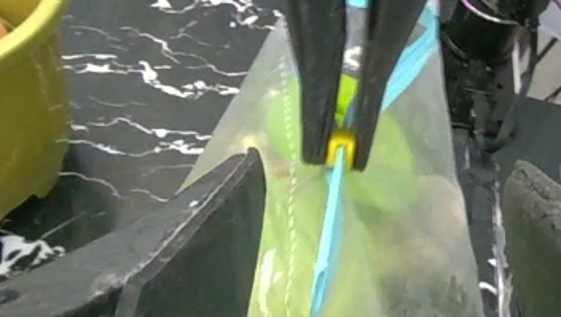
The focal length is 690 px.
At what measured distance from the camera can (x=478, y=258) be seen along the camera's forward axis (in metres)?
0.488

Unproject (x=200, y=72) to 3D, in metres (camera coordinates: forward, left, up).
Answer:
(0.562, 0.062, 0.069)

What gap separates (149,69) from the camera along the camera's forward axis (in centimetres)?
56.0

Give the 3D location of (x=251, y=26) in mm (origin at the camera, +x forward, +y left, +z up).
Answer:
(596, 24, 114)

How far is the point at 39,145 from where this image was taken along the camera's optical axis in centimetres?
43.9

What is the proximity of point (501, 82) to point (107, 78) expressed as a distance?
1.052ft

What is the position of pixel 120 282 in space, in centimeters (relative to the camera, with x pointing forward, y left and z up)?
(8.9, 1.9, -1.5)

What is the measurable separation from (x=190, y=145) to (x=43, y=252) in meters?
0.120

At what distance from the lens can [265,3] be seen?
2.004 ft

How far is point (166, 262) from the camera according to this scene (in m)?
0.101

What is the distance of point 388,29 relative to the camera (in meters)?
0.199

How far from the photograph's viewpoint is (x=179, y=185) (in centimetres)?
50.4

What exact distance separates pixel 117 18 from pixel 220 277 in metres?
0.493

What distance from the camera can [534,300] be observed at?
0.403 ft

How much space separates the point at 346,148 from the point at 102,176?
31.9 centimetres

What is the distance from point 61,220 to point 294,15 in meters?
0.319

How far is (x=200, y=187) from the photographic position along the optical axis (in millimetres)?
132
